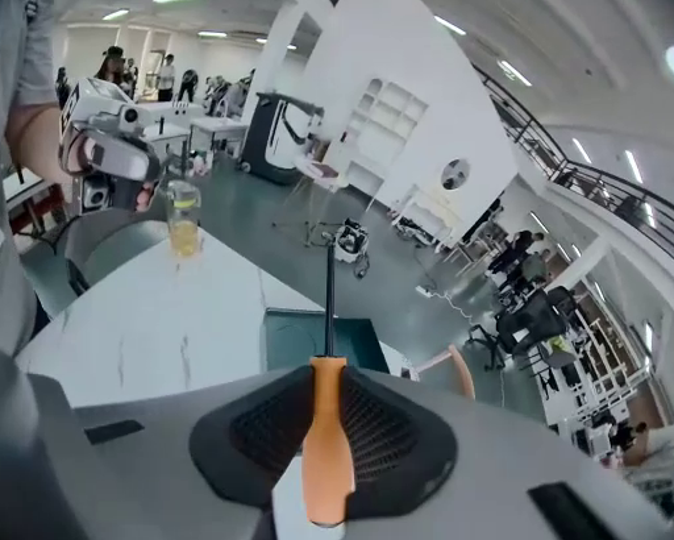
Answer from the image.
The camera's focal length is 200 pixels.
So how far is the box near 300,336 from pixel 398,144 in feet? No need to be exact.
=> 11 ft
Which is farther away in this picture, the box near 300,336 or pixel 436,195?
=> Pixel 436,195
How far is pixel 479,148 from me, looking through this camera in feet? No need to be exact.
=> 8 ft
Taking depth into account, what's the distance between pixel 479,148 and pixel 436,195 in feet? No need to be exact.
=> 3 ft
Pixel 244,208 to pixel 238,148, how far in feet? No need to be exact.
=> 5 ft
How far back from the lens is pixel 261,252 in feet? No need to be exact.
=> 5 ft
